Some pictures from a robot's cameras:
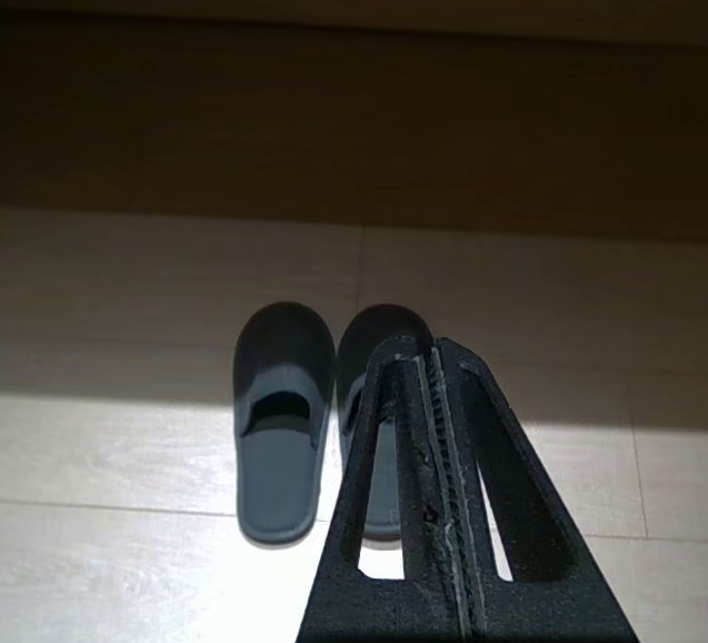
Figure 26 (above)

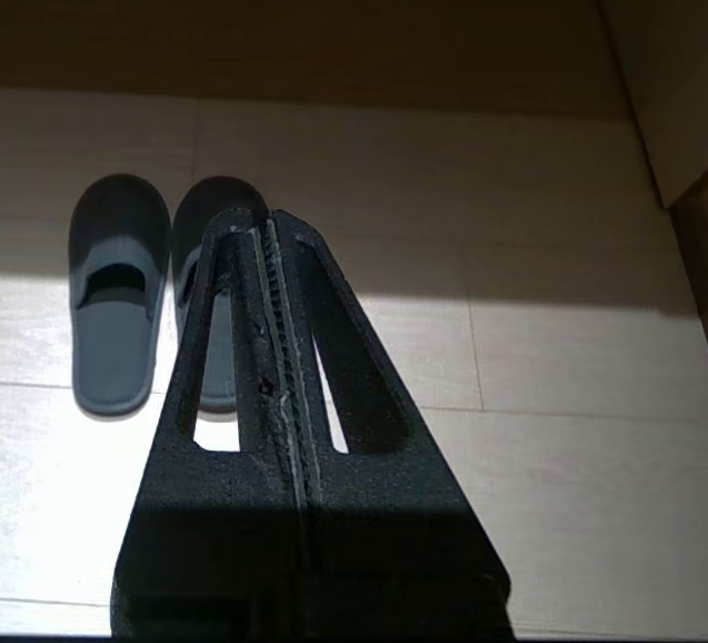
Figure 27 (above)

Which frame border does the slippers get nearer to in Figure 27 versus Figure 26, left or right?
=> left
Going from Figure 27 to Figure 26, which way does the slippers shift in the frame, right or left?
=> right
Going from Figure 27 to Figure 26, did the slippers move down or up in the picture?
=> down
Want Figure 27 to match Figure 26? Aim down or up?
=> up
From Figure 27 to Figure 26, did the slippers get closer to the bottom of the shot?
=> yes
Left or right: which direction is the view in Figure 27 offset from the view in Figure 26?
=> right
